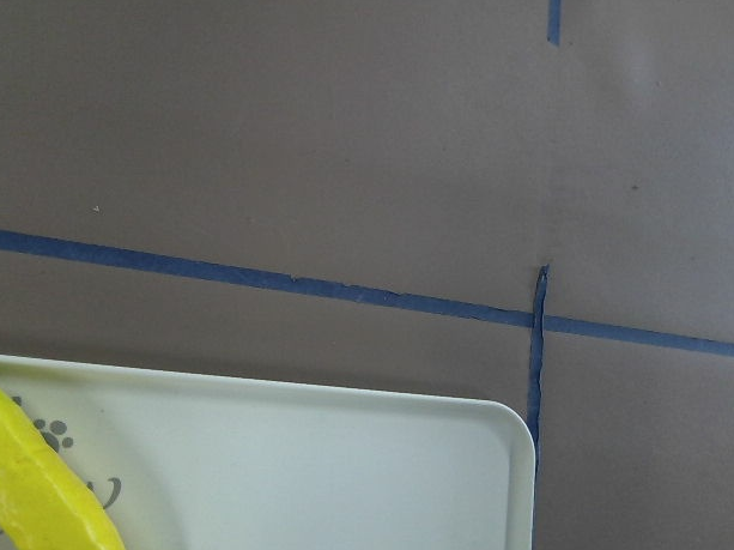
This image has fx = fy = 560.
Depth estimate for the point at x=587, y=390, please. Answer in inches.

The point at x=587, y=390 sits about 14.8 inches away.

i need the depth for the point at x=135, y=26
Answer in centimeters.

Depth: 31.5 centimeters.

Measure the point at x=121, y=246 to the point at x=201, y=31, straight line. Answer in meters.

It comes to 0.134 meters.

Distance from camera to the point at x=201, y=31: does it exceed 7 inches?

yes

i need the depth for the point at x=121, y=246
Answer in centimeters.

That's 29.7 centimeters.

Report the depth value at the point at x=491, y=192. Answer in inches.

Somewhere near 14.7 inches.

